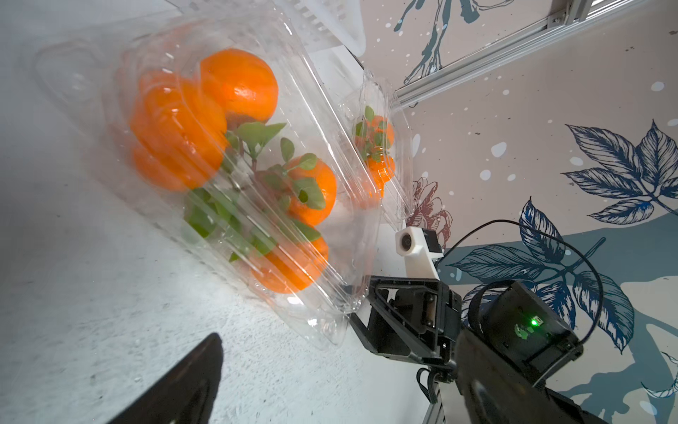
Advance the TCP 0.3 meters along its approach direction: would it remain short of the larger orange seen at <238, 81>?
no

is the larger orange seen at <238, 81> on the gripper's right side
no

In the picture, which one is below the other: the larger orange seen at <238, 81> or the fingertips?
The fingertips appear below the larger orange seen at <238, 81> in the picture.

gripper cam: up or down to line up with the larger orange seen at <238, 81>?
Shift up, then it points at the larger orange seen at <238, 81>.

